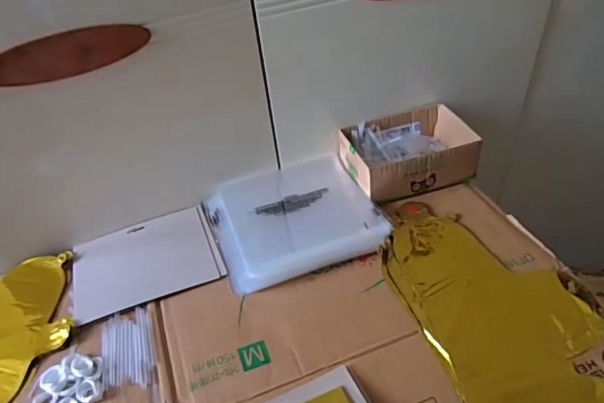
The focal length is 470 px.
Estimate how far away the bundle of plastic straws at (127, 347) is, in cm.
56.1
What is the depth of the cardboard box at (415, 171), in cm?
73.4
